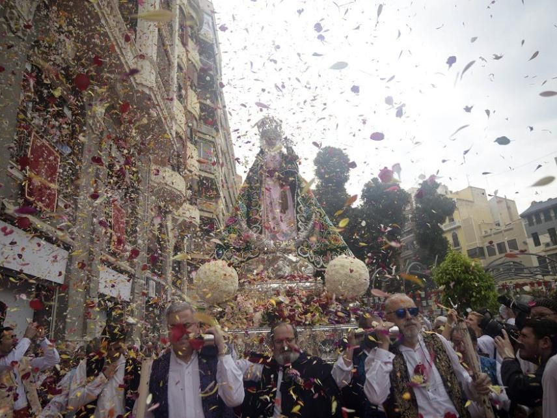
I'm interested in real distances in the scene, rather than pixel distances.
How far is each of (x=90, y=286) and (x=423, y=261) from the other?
25439 mm

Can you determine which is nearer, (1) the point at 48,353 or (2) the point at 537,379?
(2) the point at 537,379

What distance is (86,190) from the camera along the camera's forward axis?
9.31 meters

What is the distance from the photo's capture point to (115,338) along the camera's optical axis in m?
3.48

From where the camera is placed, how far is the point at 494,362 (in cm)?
393

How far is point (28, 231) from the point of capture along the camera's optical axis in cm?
712

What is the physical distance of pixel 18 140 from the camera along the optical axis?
711 cm

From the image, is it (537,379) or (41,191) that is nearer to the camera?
(537,379)

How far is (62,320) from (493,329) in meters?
7.85

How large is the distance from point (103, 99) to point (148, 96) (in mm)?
1306

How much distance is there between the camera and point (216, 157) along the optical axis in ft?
83.7

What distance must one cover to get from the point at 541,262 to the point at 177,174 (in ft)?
101

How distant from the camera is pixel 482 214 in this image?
136 feet

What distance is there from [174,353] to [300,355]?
3.64ft

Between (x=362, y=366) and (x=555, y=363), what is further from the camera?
(x=362, y=366)

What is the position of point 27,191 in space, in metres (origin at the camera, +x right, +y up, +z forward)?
(-4.53, 0.32, 7.10)

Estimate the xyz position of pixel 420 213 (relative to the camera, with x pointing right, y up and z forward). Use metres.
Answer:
(10.02, -0.34, 28.56)

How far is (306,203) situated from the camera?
792 cm

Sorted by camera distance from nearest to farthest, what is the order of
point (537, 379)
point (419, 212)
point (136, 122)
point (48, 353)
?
point (537, 379)
point (48, 353)
point (136, 122)
point (419, 212)

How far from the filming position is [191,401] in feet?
10.4

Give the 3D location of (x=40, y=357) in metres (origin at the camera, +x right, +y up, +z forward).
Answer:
(-3.02, -1.89, 5.01)

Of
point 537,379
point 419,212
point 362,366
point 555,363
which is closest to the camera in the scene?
point 555,363

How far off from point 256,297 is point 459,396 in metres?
3.40
